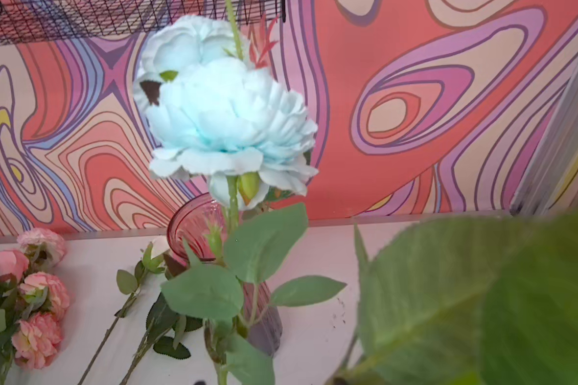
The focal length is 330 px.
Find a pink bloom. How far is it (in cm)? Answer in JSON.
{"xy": [39, 336], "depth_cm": 45.8}
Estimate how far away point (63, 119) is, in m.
0.558
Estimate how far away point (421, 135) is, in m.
0.541
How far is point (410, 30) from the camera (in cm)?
44.9
